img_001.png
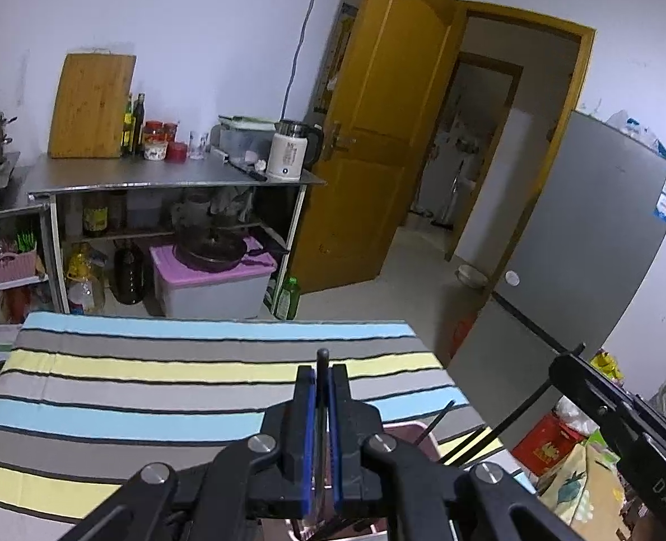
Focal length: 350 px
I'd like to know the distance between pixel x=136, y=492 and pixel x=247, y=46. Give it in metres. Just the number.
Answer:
1.721
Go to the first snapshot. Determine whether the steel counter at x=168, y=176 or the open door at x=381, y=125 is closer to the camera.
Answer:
steel counter
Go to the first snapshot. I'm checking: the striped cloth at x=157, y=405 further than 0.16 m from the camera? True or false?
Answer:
true
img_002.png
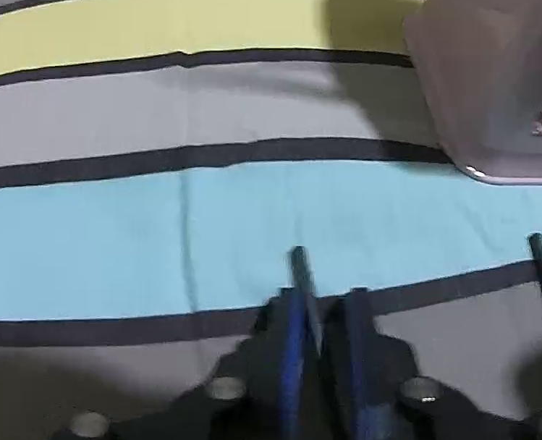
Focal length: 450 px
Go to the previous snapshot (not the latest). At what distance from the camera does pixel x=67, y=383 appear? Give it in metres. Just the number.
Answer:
0.340
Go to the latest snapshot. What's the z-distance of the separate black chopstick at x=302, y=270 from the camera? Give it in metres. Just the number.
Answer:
0.127
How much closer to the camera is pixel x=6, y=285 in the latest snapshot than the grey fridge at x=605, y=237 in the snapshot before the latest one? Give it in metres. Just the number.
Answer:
0.749
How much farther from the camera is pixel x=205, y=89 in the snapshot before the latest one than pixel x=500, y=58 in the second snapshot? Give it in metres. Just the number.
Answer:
1.219
